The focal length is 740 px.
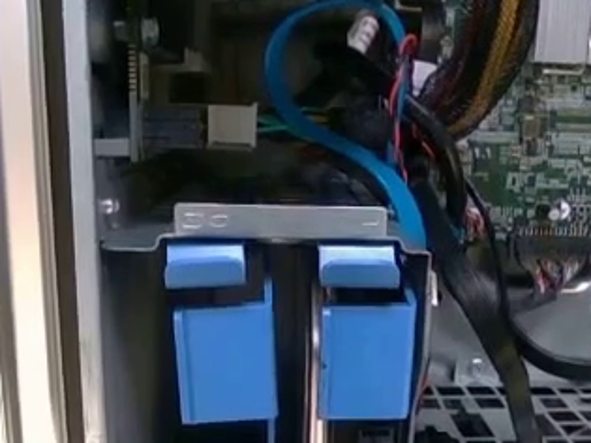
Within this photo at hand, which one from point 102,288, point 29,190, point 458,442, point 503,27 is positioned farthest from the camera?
point 29,190

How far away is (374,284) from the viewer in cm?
15.4

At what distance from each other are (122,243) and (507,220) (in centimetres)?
18.4

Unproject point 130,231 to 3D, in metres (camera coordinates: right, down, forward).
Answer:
(-0.036, 0.002, 0.162)

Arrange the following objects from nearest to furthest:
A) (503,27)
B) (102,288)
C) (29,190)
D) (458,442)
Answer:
(102,288) → (503,27) → (458,442) → (29,190)

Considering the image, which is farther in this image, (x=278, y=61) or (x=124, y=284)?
(x=278, y=61)

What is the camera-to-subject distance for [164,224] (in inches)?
6.65

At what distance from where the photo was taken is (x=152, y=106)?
0.547 feet

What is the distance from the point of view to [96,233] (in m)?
0.143

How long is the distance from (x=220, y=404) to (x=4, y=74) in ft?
0.669

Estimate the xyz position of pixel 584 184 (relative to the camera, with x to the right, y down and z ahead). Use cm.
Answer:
(11.5, -1.4, 29.3)

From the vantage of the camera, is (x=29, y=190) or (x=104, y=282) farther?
(x=29, y=190)

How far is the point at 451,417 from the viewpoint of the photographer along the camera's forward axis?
276 mm

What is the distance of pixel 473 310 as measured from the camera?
0.628 ft

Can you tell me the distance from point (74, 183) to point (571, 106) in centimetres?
21.2

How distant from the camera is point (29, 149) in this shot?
12.29 inches

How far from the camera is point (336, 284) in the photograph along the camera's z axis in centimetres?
15.4

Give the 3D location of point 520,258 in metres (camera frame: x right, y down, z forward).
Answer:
(0.089, 0.015, 0.292)

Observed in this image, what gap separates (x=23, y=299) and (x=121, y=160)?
183mm

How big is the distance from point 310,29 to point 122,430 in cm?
12.5

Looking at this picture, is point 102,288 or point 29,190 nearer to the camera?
point 102,288

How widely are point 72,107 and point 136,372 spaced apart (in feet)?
0.259

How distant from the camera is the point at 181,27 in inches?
7.10
